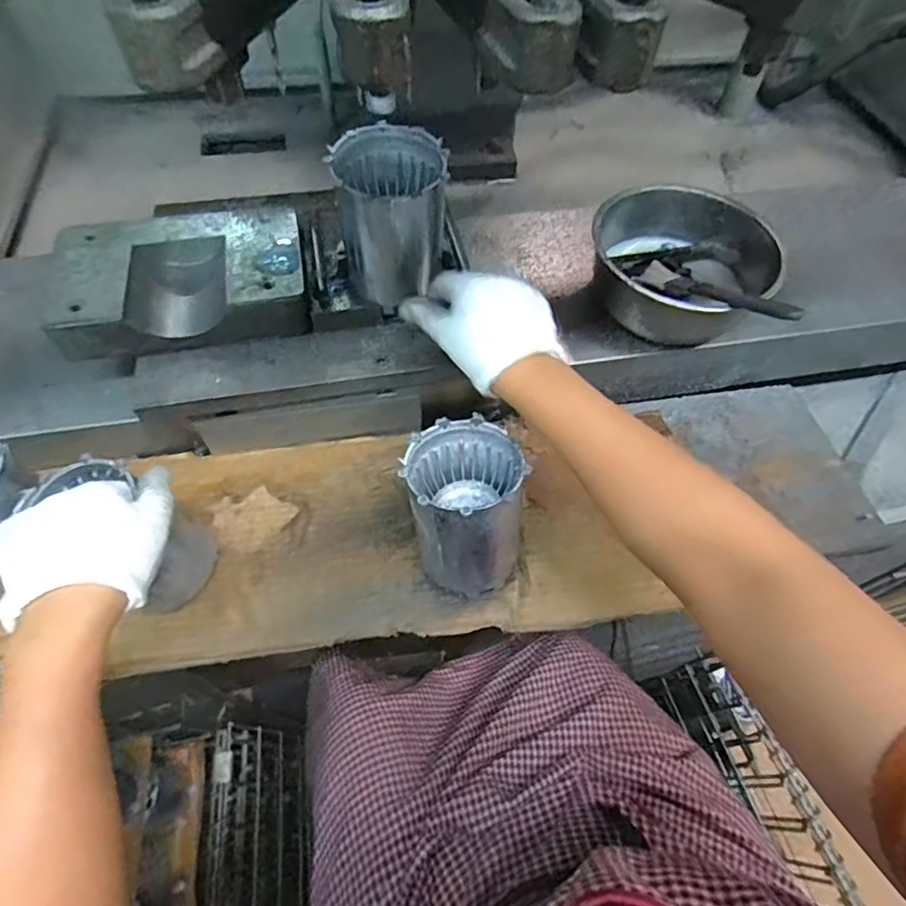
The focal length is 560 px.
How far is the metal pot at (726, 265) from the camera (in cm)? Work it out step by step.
Edge pixels: (594, 265), (785, 265)
Real size ≈ 20.3 cm
Size in the image = 785 - 594 = 191 px
Depth = focal length * real size / size in the image = 560 * 20.3 / 191 = 59.5 cm
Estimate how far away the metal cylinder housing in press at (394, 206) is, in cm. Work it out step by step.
Edge pixels: (380, 121), (417, 296)
Real size ≈ 15.5 cm
Size in the image = sqrt((417 - 380)^2 + (296 - 121)^2) = 179 px
Depth = focal length * real size / size in the image = 560 * 15.5 / 179 = 48.5 cm
